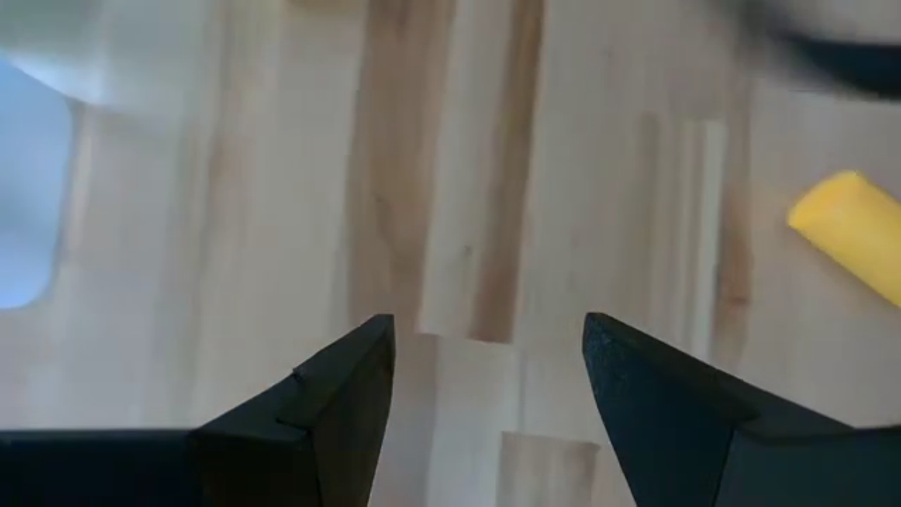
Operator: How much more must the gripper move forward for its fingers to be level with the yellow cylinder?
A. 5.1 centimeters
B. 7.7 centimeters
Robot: B
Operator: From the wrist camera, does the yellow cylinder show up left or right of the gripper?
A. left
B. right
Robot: B
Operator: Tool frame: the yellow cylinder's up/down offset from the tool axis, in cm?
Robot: Up 1.0 centimeters.
